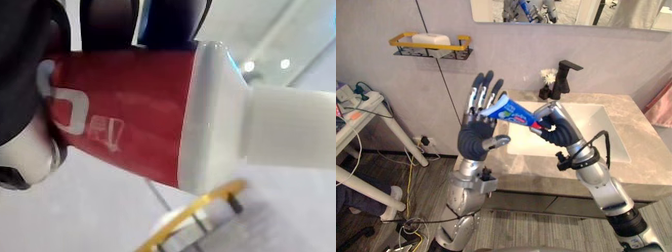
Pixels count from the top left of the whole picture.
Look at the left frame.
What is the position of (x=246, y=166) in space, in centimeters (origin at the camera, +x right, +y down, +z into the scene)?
(13.5, 6.9, 59.3)

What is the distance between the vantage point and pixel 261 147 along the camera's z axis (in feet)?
0.283

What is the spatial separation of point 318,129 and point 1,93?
0.261 ft

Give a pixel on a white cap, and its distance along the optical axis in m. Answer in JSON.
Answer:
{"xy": [300, 128], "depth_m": 0.089}

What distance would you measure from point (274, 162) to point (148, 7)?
0.196 ft

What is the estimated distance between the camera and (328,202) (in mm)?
517

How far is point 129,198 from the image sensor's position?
747mm

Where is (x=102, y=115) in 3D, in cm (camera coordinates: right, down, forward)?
(-2.0, -0.3, 9.3)

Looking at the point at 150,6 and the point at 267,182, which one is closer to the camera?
the point at 150,6

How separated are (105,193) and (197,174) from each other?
2.371 feet

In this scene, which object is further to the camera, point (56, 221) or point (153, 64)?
point (56, 221)

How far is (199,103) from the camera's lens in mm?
74

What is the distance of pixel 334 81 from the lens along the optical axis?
0.486 m

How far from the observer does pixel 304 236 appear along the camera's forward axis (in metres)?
0.547

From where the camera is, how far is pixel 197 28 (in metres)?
0.106

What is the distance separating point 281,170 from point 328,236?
11.0cm

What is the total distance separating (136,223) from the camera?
28.79 inches

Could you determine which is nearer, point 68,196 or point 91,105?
point 91,105
